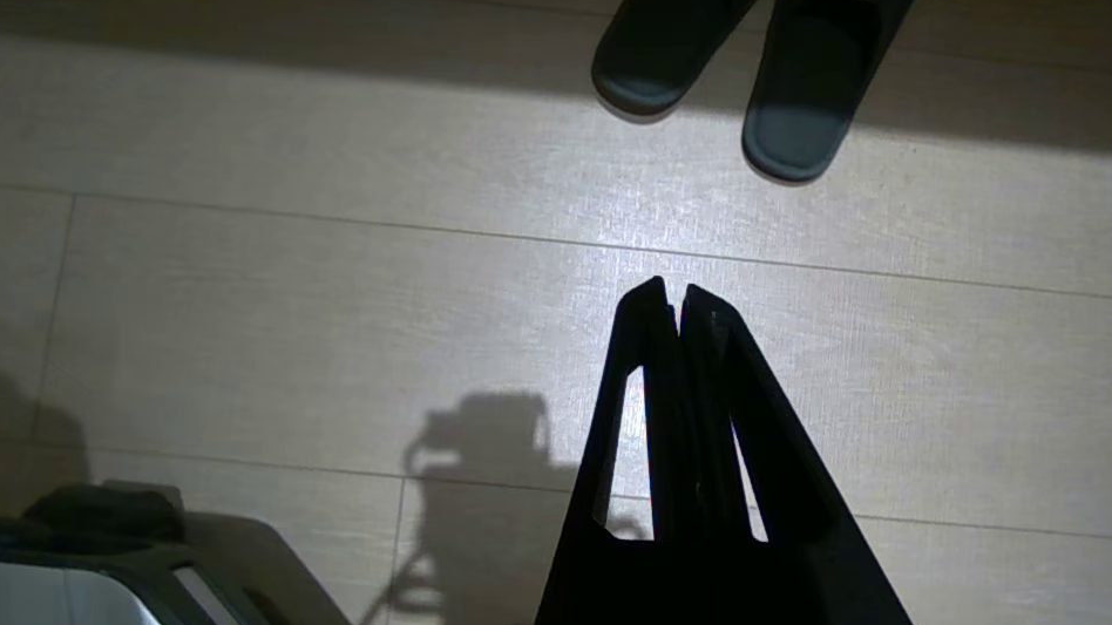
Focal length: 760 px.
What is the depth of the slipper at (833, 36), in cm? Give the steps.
True size: about 9.6 cm
Edges: (776, 8), (881, 60)
Apparent size = sqrt((881 - 776)^2 + (60 - 8)^2) = 117 px
Distance from the camera = focal length * true size / apparent size = 760 * 9.6 / 117 = 62.4 cm
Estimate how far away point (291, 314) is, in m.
0.589
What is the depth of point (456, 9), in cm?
62.0
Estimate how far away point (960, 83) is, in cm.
63.7
